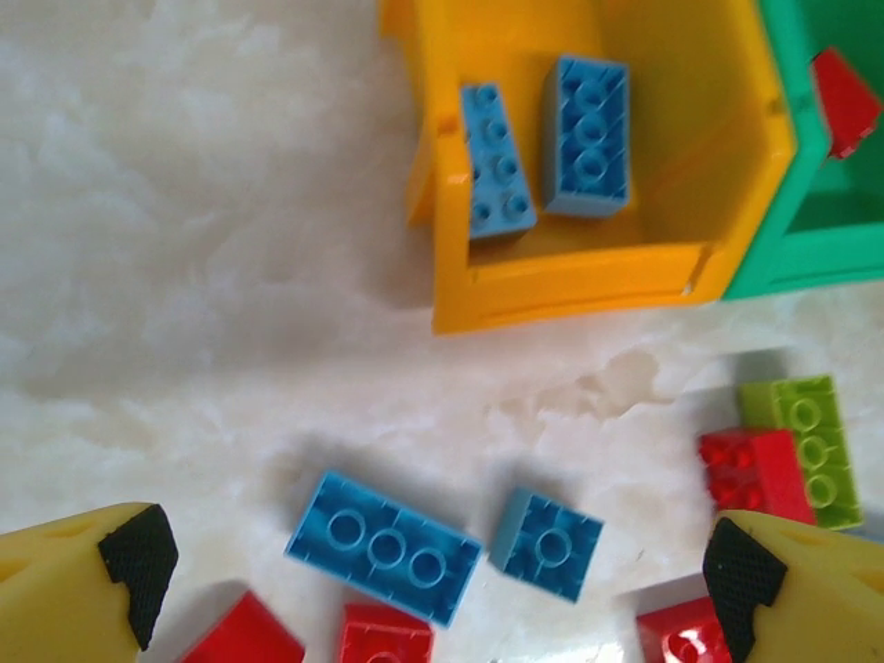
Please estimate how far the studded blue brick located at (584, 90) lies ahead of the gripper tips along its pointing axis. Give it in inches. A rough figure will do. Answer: 8 inches.
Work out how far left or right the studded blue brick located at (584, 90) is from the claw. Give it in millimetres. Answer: Right 64 millimetres.
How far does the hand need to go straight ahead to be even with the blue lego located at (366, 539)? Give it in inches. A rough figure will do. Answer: 3 inches.
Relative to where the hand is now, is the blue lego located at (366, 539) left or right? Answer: Left.
